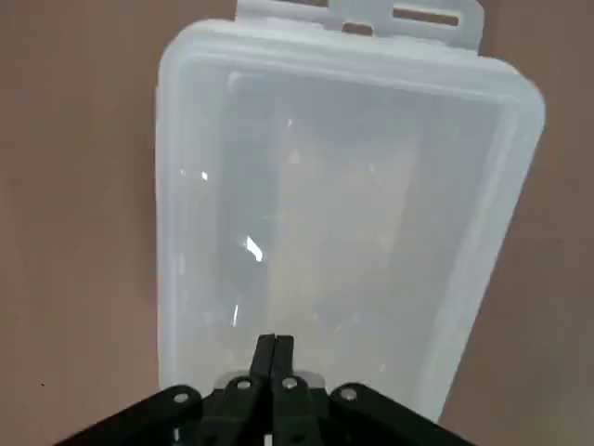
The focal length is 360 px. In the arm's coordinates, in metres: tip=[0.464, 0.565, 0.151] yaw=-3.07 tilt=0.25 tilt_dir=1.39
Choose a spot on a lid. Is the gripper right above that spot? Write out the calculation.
Lid: pixel (341, 172)
Going straight down, the gripper lands at: (297, 240)
Error right in the picture ≈ 0.031 m
Error up in the picture ≈ 0.051 m
Picture right, in the arm's axes = (cos(yaw), sin(yaw)) = (cos(-3.07), sin(-3.07)) = (-0.997, -0.072)
Picture up, in the arm's axes = (-sin(yaw), cos(yaw)) = (0.072, -0.997)
Move = error right * picture right + error up * picture up = 0.031 * (-0.997, -0.072) + 0.051 * (0.072, -0.997) = (-0.027, -0.053) m
Target = tip + move = (0.464, 0.565) + (-0.027, -0.053) = (0.437, 0.512) m
Length of the move = sqrt((-0.027)^2 + (-0.053)^2) = 0.059 m
Lined up (within 0.02 m)? 0.059 >= 0.02, so no
